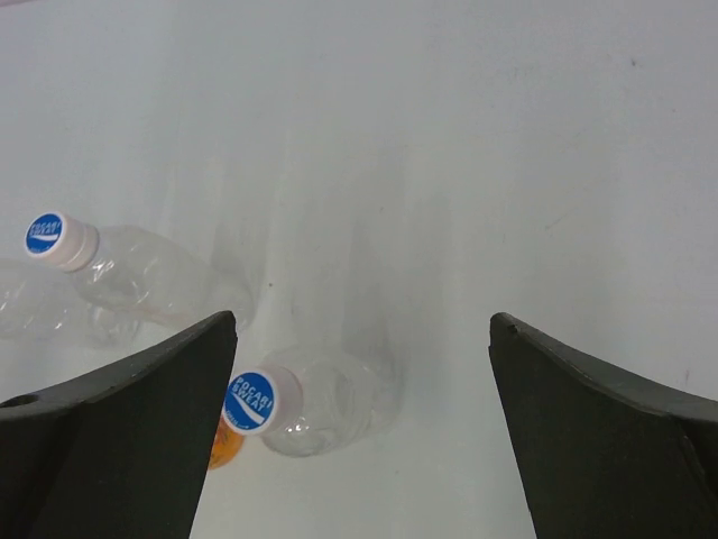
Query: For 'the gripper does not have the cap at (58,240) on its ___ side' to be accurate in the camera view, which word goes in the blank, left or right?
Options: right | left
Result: right
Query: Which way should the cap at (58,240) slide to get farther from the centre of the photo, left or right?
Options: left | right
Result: left
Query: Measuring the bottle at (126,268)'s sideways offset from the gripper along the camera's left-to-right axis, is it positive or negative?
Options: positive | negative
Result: negative
